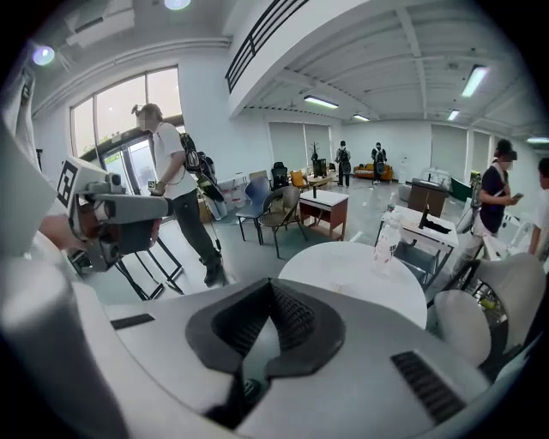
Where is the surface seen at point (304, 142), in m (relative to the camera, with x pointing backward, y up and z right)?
(-4.598, 2.890, 1.268)

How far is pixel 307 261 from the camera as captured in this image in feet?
1.581

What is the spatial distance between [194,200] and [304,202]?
138.9 cm

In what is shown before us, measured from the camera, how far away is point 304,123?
4350 mm

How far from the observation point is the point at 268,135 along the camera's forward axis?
149.70 inches

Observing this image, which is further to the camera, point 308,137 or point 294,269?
point 308,137

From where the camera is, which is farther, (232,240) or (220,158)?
(220,158)

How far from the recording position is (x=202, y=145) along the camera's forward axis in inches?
115.81

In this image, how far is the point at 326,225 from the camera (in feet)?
7.015

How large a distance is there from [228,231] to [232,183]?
154.4cm

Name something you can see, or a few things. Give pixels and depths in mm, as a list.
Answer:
- table [352, 270]: 404 mm

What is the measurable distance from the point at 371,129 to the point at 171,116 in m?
6.996

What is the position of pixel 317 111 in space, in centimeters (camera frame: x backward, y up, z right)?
(-390.3, 389.5, 168.4)

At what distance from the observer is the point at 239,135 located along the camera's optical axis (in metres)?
3.364

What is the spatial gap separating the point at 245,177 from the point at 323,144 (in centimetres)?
391.5

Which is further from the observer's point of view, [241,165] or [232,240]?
[241,165]

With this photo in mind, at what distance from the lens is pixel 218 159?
3.236 metres

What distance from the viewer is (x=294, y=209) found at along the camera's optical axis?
1307mm
